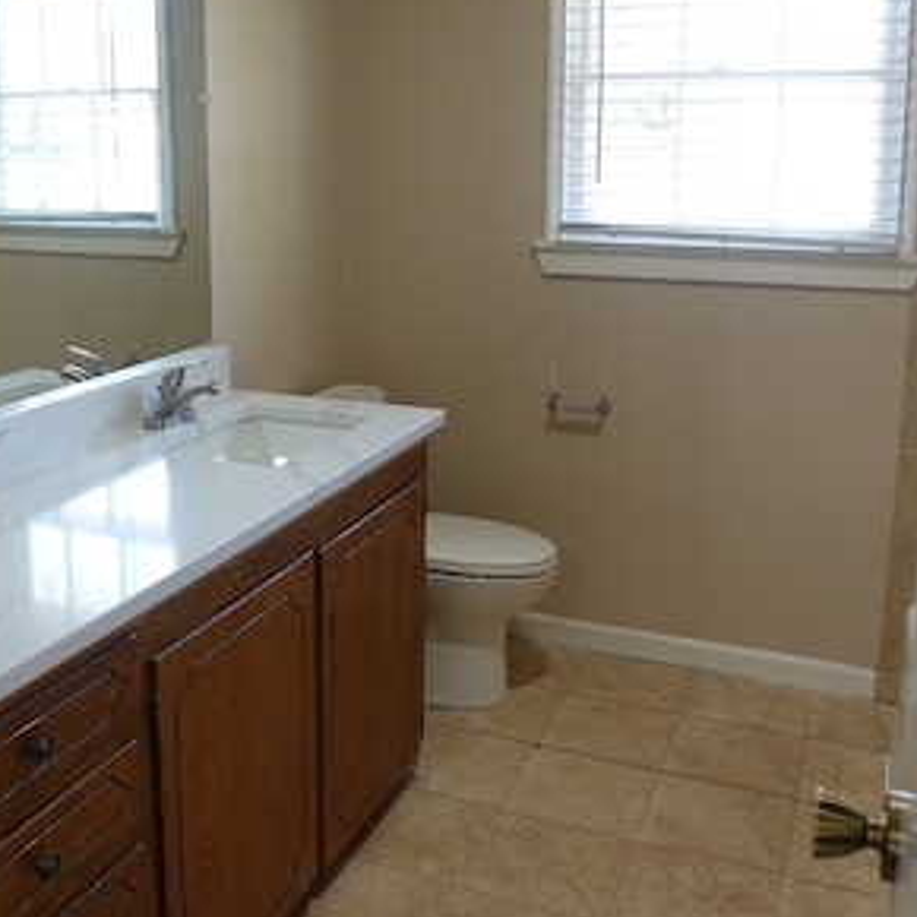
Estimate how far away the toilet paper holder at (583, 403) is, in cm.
340.8
